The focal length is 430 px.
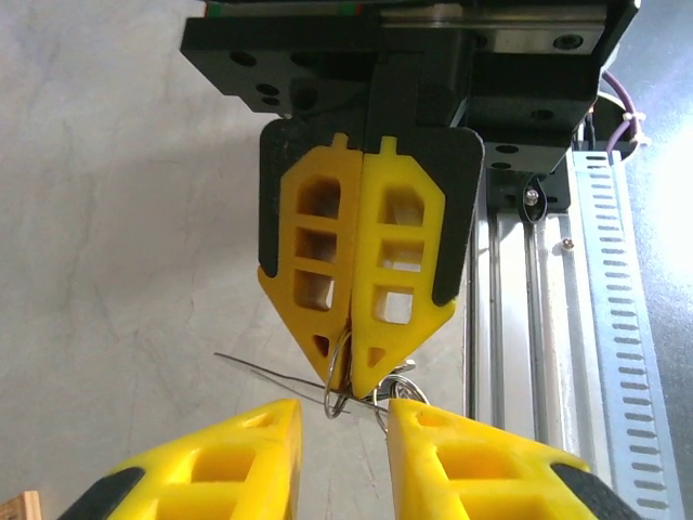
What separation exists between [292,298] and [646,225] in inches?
14.76

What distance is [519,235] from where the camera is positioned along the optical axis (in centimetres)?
37.1

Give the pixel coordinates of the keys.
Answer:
(403, 390)

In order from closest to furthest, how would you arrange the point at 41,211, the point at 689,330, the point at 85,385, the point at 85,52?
the point at 689,330 → the point at 85,385 → the point at 41,211 → the point at 85,52

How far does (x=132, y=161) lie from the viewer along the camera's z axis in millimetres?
455

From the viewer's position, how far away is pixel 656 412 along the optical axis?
301 millimetres

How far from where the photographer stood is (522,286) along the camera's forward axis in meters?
0.35

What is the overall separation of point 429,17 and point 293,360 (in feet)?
0.95

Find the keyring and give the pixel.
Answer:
(337, 374)

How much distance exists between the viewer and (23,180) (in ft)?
1.51

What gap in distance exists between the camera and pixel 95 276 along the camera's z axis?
0.40m

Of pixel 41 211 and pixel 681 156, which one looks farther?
pixel 41 211

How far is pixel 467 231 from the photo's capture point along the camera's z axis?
9.4 cm

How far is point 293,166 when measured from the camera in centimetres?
10.2

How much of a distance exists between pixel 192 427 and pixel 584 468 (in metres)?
0.32

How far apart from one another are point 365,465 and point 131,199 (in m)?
0.34

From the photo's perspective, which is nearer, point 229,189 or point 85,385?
point 85,385

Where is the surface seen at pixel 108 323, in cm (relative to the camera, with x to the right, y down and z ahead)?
(-20.7, 5.5, 37.7)

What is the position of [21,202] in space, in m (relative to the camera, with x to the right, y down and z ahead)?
(-0.341, -0.064, 0.449)
